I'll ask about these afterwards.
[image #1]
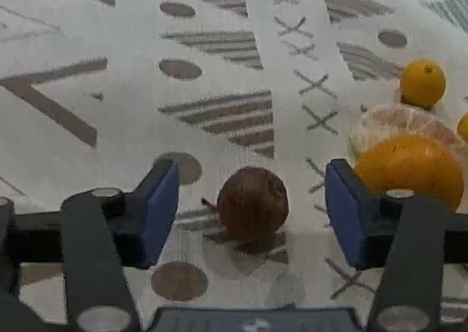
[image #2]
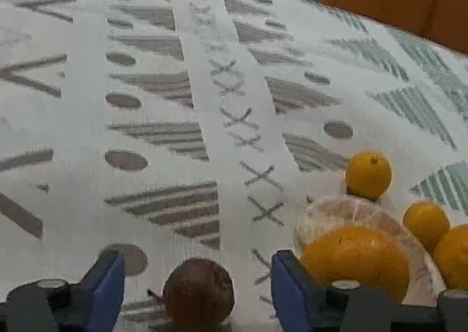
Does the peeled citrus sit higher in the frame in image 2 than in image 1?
no
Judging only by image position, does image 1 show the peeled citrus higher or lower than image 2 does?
higher
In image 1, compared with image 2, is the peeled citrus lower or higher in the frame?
higher
